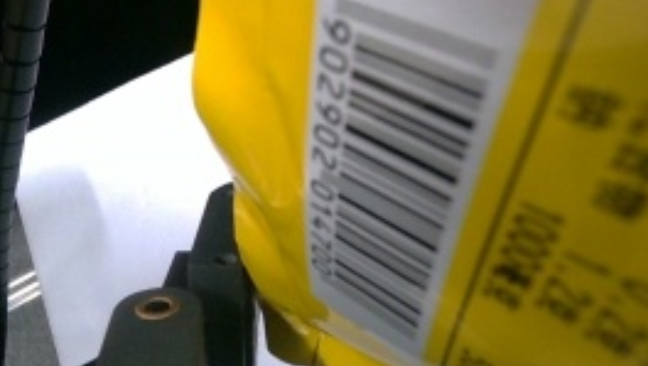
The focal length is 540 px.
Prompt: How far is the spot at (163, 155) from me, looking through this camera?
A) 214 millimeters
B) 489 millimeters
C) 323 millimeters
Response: C

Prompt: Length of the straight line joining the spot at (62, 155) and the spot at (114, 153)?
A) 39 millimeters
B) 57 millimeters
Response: A

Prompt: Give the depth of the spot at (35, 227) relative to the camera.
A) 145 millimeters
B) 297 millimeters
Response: B

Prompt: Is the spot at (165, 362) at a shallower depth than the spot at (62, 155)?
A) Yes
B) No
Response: A

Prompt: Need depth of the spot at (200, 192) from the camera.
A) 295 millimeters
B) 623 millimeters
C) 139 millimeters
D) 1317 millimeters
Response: A

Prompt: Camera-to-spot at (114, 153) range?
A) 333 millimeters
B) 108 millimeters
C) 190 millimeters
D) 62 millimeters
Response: A

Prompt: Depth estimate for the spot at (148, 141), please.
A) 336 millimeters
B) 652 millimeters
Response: A

